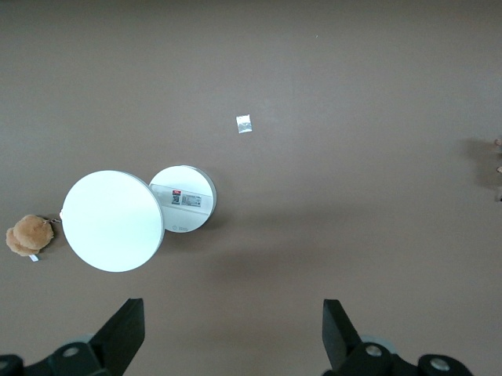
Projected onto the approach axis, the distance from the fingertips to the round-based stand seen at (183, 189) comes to 0.37 metres.
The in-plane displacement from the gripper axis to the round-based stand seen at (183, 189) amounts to 0.11 metres to the left and 0.03 metres up.
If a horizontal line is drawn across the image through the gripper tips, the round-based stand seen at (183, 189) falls above it.
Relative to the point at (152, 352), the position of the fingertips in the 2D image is higher.
